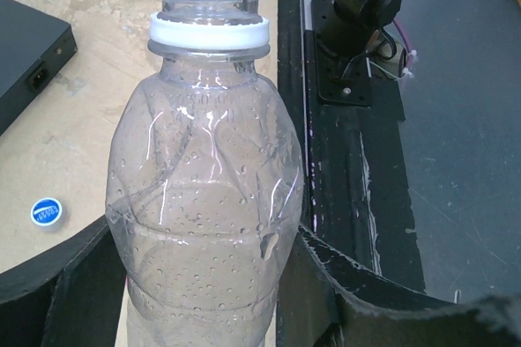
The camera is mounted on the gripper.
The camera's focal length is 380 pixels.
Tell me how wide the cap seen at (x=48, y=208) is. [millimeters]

29 millimetres

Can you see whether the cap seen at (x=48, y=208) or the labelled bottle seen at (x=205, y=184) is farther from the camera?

the cap

